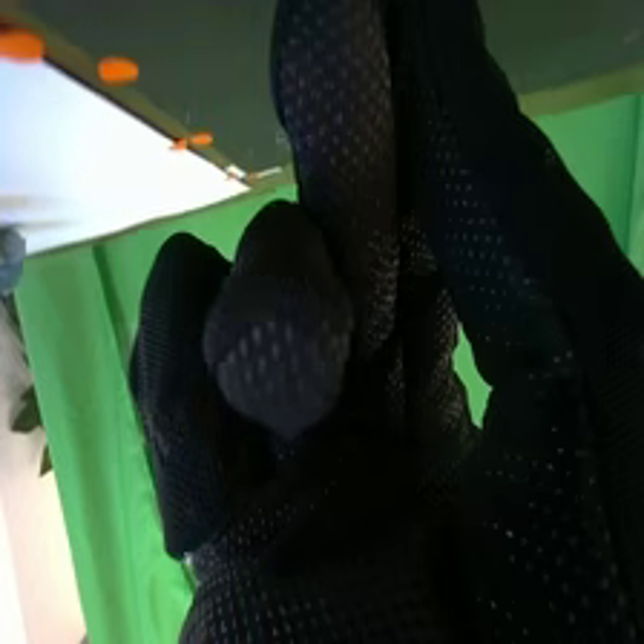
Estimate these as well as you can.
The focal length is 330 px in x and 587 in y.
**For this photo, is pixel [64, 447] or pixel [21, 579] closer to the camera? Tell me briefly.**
Pixel [64, 447], it seems.

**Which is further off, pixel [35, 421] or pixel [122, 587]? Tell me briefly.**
My answer is pixel [35, 421].

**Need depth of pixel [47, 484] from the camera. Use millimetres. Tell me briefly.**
It's about 2719mm away.

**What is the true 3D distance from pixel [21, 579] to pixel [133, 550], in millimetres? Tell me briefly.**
Approximately 2535mm.

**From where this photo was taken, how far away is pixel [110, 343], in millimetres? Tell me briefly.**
Depth: 860mm.

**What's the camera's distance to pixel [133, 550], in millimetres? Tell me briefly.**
I'd estimate 894mm.

